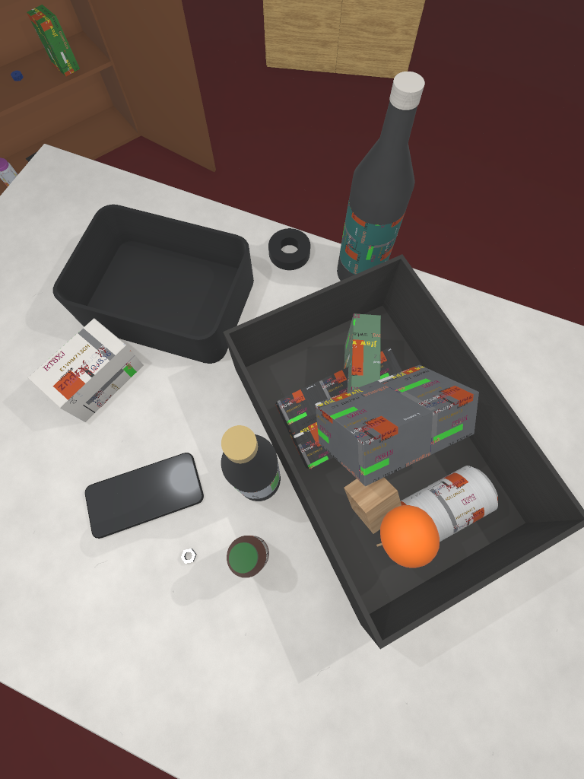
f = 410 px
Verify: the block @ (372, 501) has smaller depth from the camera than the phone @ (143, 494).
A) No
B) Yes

B

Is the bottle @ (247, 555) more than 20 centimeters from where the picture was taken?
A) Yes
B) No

A

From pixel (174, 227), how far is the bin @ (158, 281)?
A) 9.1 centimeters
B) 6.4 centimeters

A

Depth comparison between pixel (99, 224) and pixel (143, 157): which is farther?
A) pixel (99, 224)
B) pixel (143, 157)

B

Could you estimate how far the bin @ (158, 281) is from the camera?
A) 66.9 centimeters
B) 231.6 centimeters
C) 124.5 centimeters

A

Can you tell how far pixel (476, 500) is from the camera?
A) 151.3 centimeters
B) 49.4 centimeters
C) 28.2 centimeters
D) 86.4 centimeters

B

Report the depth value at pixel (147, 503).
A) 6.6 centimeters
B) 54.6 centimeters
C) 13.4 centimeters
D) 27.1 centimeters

B

